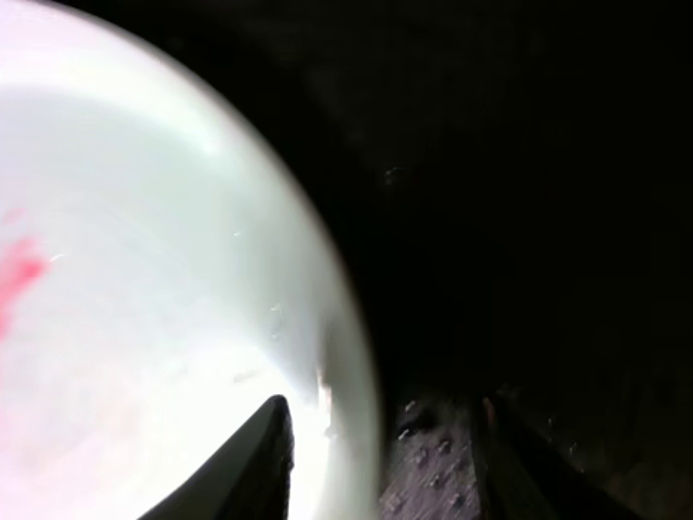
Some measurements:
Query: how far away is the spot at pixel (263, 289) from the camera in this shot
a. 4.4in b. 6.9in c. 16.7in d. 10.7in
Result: a. 4.4in
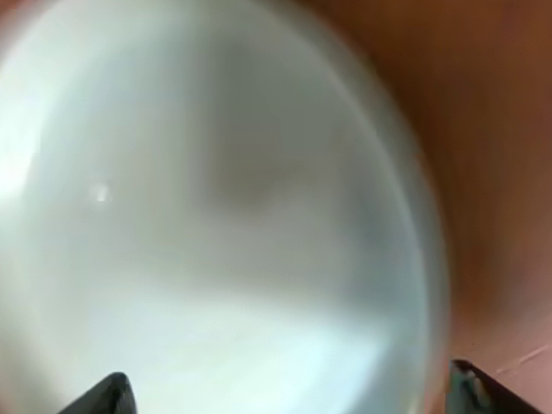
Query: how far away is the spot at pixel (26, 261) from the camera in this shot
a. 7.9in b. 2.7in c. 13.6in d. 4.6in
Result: a. 7.9in
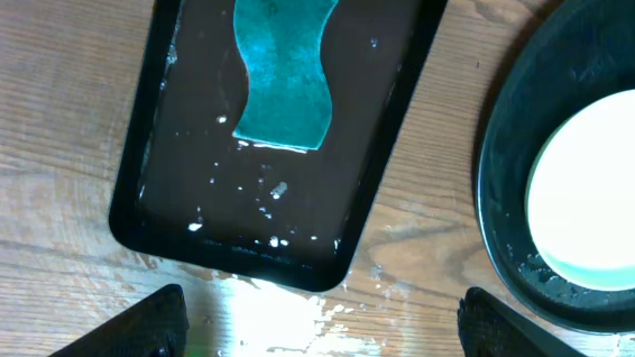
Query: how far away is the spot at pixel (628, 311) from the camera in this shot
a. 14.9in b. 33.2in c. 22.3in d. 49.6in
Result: a. 14.9in
